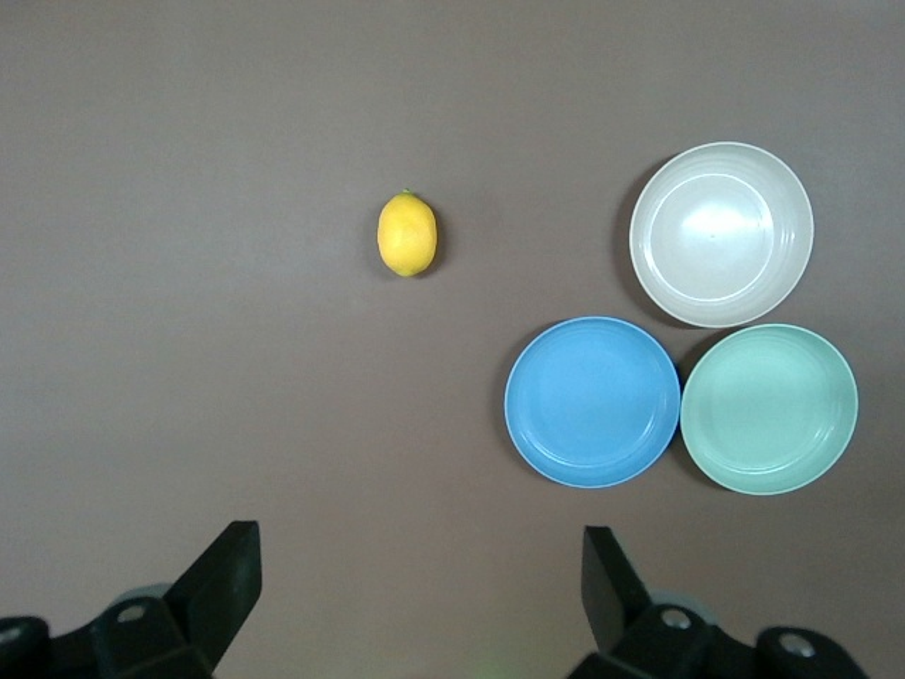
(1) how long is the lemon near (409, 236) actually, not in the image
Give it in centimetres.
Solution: 9.2 centimeters.
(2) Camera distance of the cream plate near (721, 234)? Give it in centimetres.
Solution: 60.5 centimeters.
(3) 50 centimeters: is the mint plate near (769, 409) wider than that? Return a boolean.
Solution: False
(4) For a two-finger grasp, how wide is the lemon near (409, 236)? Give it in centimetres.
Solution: 6.4 centimeters.
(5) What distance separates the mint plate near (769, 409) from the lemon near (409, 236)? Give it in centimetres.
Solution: 45.6 centimeters.
